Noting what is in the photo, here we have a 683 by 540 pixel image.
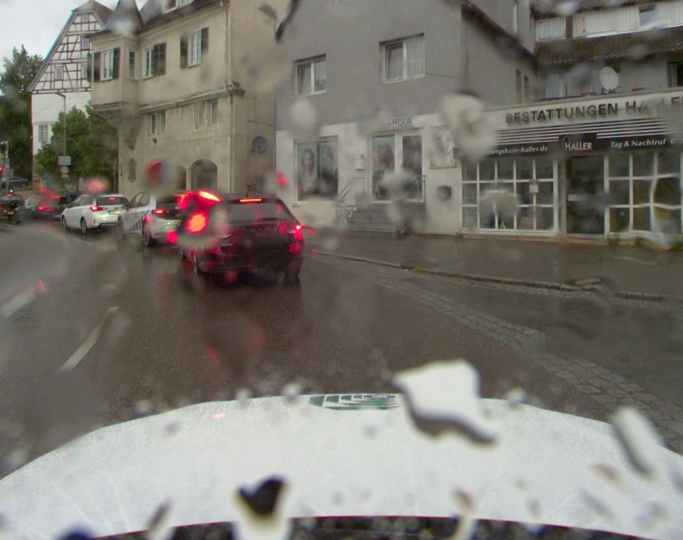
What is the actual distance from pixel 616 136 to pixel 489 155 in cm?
328

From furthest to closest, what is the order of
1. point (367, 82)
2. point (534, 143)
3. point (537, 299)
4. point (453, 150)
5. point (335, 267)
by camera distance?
point (367, 82) > point (453, 150) > point (534, 143) > point (335, 267) > point (537, 299)

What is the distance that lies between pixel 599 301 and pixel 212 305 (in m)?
5.51

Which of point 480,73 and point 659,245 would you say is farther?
point 480,73

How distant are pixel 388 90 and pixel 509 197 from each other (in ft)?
16.9

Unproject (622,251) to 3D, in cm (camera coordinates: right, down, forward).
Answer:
(618, -42, 1168)

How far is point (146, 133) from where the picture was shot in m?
26.0

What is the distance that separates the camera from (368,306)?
18.1 meters

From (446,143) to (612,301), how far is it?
9.37 meters

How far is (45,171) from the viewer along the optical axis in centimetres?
4463

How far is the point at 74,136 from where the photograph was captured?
139 feet

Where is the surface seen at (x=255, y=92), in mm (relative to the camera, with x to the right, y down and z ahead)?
(-3707, -7599, 22212)

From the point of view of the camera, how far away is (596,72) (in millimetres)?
21865

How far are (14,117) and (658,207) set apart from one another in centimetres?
7612

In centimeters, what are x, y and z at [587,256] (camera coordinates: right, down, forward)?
(512, -30, 1105)

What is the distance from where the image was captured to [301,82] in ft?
63.3

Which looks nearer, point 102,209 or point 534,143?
point 534,143

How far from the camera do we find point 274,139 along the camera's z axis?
932 inches

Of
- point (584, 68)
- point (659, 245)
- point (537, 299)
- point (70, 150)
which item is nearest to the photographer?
point (537, 299)

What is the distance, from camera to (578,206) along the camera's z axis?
16.5 meters

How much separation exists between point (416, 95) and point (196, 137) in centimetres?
1135

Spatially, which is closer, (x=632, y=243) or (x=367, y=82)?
(x=632, y=243)

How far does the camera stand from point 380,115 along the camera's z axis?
55.5 ft
